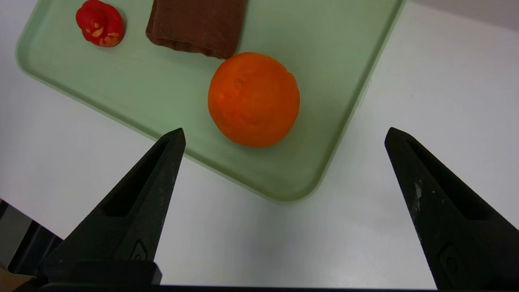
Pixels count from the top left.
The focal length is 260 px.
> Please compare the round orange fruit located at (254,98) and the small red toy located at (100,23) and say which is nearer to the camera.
The round orange fruit.
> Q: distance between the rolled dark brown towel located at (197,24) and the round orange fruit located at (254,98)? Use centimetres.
9.3 centimetres.
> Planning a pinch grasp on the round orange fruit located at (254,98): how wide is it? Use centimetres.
7.2 centimetres.
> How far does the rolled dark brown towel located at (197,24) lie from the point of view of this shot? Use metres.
0.225 metres.
